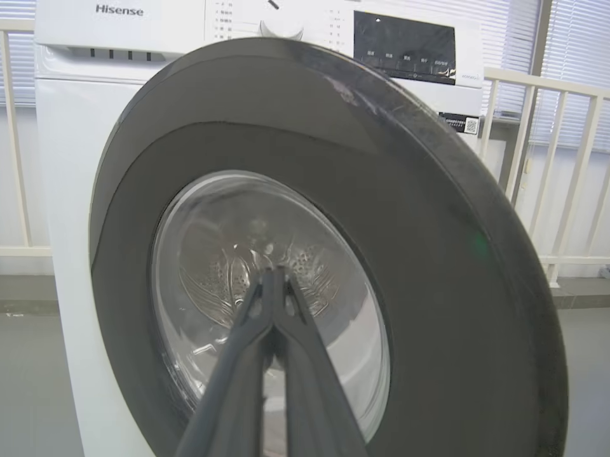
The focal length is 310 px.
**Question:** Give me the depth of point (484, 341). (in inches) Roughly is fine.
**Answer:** Around 7 inches

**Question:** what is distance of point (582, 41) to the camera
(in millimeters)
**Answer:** Around 1228 millimeters

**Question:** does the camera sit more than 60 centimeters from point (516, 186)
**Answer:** Yes

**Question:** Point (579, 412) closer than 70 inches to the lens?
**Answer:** Yes

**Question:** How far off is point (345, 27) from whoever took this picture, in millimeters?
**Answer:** Around 396 millimeters

